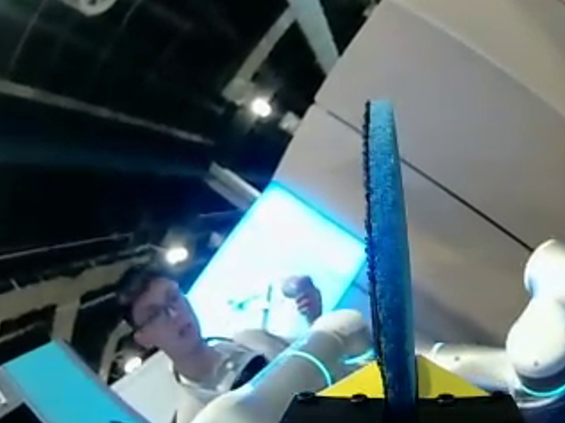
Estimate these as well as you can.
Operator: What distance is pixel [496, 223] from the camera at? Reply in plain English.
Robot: Pixel [496, 223] sits 170 centimetres from the camera.
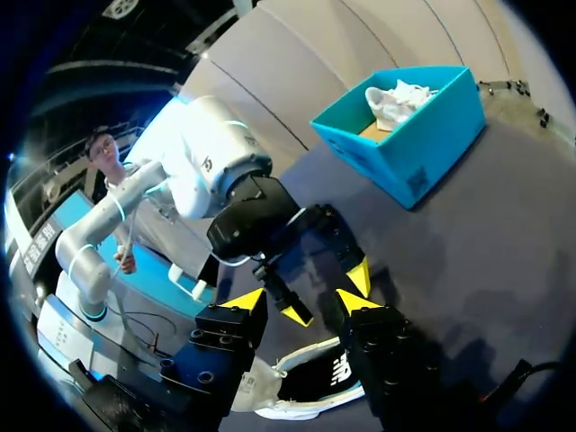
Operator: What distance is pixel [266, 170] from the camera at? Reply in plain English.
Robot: Pixel [266, 170] sits 25 centimetres from the camera.
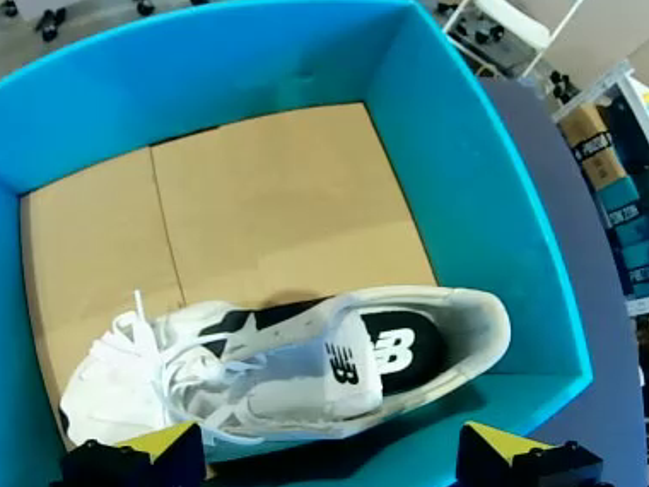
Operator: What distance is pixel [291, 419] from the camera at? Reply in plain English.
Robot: Pixel [291, 419] sits 16 centimetres from the camera.
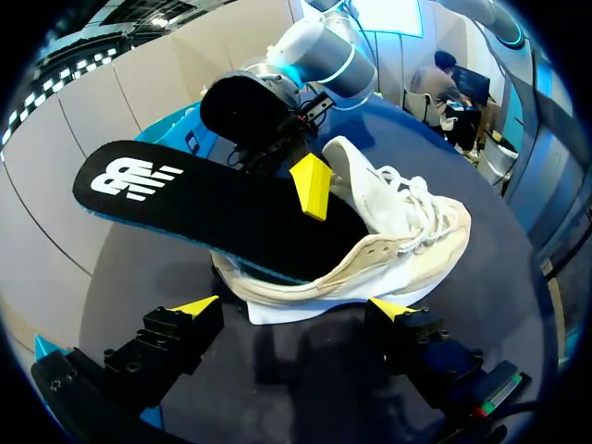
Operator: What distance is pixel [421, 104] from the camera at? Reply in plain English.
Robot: Pixel [421, 104] sits 125 centimetres from the camera.
